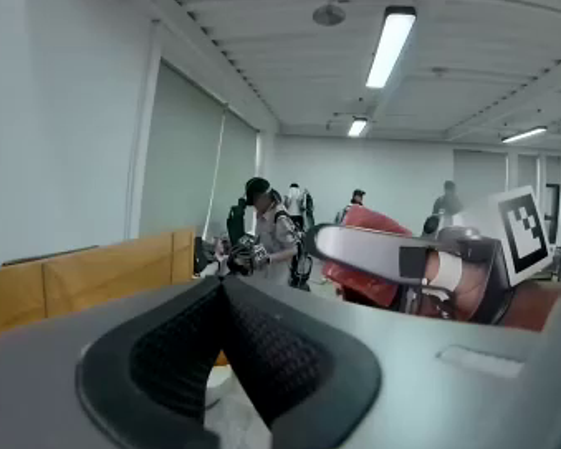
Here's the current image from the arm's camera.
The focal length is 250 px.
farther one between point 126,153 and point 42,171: Point 126,153.
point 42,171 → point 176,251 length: 5.0 ft.
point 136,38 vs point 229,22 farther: Point 229,22.
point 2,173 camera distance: 2.2 ft.
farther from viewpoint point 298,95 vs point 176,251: Point 298,95.
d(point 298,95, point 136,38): 9.3 ft.
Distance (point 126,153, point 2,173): 2.9 ft.
